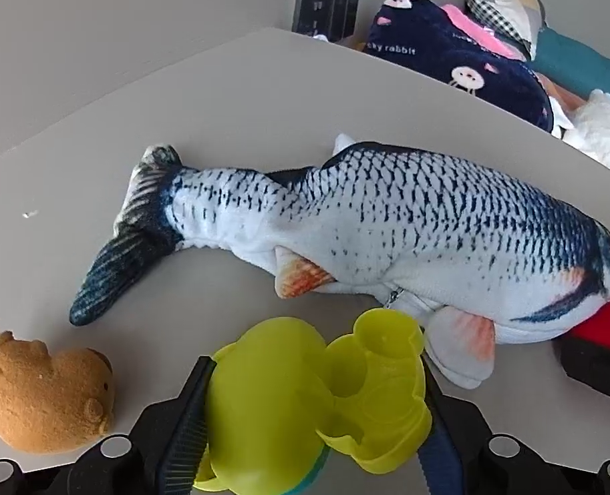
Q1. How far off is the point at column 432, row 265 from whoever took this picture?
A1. 13.9 cm

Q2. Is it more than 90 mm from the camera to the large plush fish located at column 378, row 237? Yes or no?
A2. yes

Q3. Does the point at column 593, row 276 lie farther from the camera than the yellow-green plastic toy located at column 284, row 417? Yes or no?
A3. yes

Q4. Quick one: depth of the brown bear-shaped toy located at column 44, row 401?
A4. 9.3 cm

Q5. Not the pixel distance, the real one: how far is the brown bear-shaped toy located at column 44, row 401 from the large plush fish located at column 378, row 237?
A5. 12.0 cm

